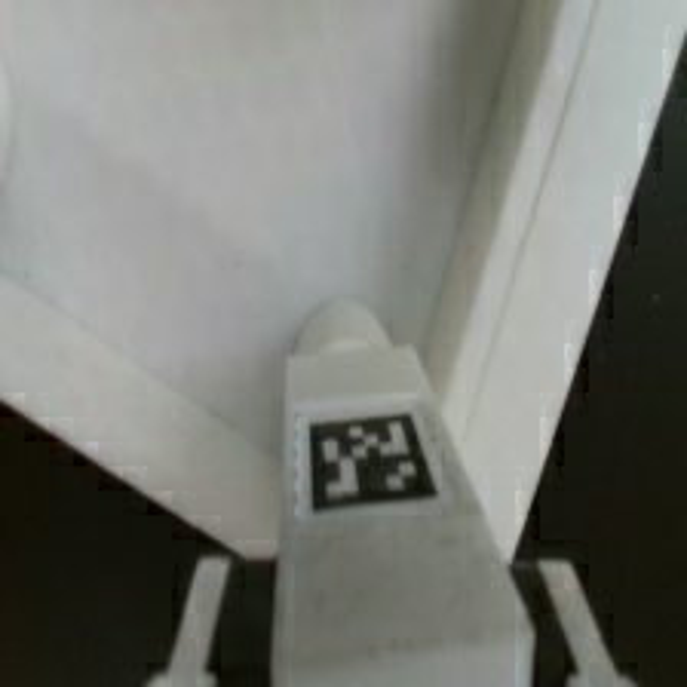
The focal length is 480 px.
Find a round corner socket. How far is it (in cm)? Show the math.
Position in the image: (338, 326)
Endpoints: (306, 330), (379, 323)
Size in the image = √((379 - 306)² + (330 - 323)²) = 73 px
Physical size ≈ 2.2 cm
Distance from the camera = focal length × physical size / size in the image = 480 × 2.2 / 73 = 14.5 cm
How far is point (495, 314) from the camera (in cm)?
12.1
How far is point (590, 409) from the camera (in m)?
0.155
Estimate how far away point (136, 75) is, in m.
0.132
